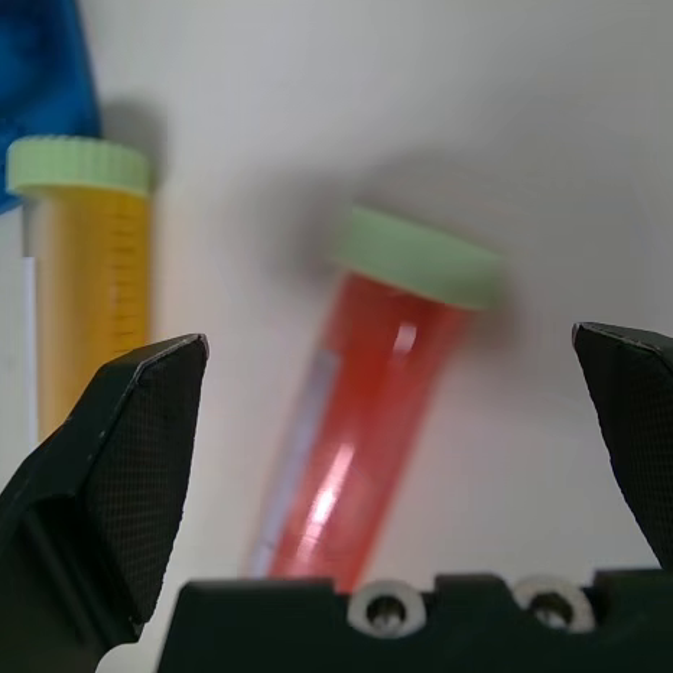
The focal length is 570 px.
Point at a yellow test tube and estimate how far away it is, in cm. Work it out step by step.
Location: (84, 185)
Opposite edges: (35, 288), (148, 288)
Size in pixels = 148 - 35 = 113 px
Physical size ≈ 2.8 cm
Depth = focal length · physical size / size in pixels = 570 · 2.8 / 113 = 14.1 cm
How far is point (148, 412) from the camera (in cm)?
7.6
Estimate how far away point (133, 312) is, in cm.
15.0
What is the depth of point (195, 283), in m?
0.16
